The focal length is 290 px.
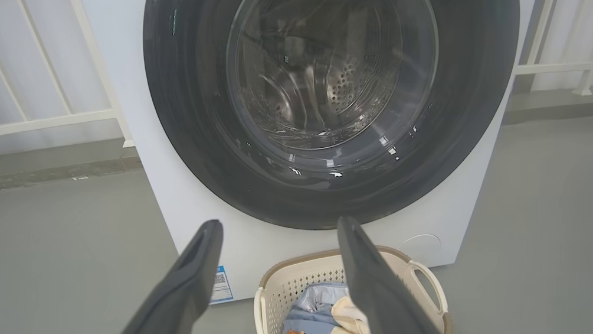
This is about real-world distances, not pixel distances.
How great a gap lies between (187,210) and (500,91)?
0.487 m

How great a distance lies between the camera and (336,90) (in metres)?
0.466

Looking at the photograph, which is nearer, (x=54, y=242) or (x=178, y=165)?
(x=178, y=165)

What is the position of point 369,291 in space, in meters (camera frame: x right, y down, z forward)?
(0.020, 0.034, 0.078)

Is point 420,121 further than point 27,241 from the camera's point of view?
No

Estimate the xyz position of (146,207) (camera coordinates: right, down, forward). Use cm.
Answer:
(-48.8, 13.2, 93.6)

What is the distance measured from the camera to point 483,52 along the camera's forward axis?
1.251 ft

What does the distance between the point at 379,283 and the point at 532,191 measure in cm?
107.0

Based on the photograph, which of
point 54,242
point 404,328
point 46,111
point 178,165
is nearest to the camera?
point 404,328

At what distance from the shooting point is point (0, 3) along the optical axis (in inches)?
33.05

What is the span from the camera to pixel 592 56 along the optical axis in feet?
4.387

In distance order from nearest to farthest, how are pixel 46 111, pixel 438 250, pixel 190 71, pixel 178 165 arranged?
pixel 190 71
pixel 178 165
pixel 438 250
pixel 46 111

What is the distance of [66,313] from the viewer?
605 mm

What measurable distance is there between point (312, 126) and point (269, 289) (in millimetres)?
292

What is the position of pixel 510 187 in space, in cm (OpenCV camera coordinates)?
(67.4, 6.3, 91.8)

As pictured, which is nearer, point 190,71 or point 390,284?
point 390,284

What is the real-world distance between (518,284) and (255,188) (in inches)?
23.48

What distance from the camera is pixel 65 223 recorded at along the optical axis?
0.897 m

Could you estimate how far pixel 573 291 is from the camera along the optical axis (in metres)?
0.578

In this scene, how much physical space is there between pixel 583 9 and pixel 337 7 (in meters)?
1.533

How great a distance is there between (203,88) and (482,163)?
478 millimetres

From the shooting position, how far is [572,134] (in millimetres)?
1207

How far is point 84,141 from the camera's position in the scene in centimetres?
115.9
